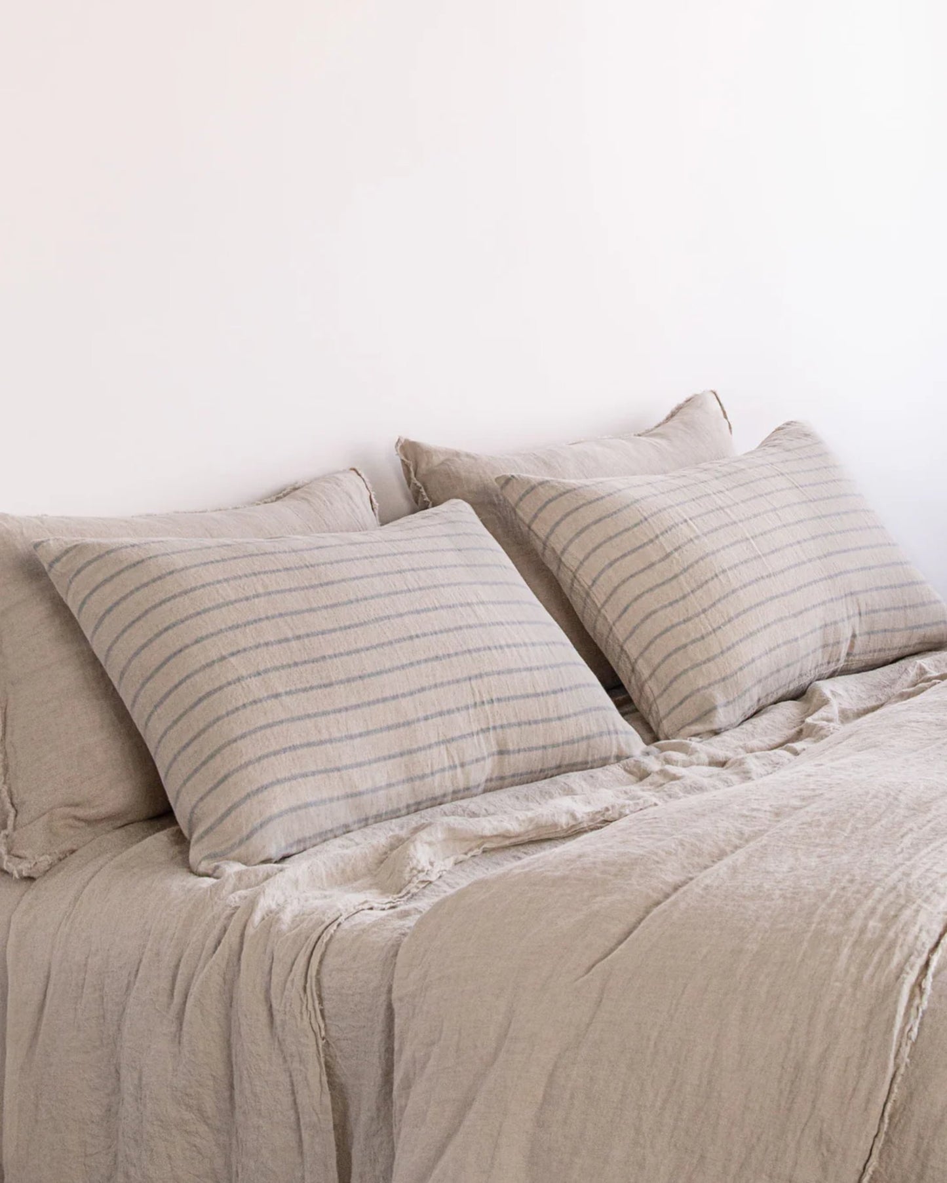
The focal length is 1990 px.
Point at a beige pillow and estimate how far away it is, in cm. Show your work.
Position in the image: (335, 676)
Edges: (98, 653), (610, 701)
Size in pixels = √((610 - 98)² + (701 - 653)²) = 514 px
True size ≈ 64.0 cm
Distance from the camera = focal length × true size / size in pixels = 1990 × 64.0 / 514 = 247.8 cm
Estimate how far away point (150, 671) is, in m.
2.414
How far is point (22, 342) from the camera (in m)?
2.713
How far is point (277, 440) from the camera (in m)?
3.056
